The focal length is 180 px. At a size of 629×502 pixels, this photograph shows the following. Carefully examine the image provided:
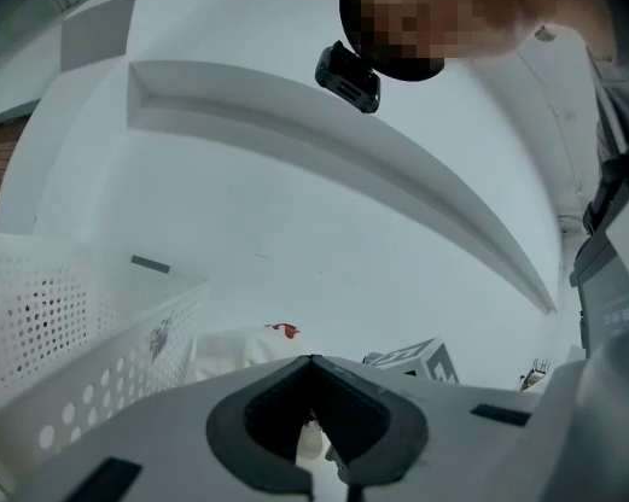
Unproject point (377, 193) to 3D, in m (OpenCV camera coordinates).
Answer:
(0.216, -0.199, 0.605)

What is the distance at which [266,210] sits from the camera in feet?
1.632

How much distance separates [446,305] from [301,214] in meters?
0.737

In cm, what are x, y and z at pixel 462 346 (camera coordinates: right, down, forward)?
(81.0, 49.7, 75.1)

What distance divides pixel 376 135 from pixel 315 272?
45.5cm

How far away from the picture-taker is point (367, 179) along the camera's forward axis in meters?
0.597

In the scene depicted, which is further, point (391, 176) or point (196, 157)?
point (391, 176)

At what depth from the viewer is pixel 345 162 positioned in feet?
1.889

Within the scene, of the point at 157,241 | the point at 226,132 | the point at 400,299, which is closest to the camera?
the point at 157,241

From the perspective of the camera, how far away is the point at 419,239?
655 millimetres

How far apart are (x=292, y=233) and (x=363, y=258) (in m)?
0.242

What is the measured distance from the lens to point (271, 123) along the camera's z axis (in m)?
0.508

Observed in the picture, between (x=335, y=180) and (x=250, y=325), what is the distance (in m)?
0.507

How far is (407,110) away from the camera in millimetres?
474

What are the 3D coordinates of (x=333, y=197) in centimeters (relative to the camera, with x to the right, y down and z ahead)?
(6.0, -16.7, 55.8)

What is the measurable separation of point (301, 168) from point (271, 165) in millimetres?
90

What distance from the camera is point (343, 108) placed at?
16.96 inches

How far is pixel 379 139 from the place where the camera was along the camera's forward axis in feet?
1.675

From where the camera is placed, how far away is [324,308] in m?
0.533

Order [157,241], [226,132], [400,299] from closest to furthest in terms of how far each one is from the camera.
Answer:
[157,241], [226,132], [400,299]

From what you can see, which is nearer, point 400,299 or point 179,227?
point 179,227

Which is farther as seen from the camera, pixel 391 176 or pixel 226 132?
pixel 391 176

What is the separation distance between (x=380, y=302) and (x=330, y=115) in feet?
2.000
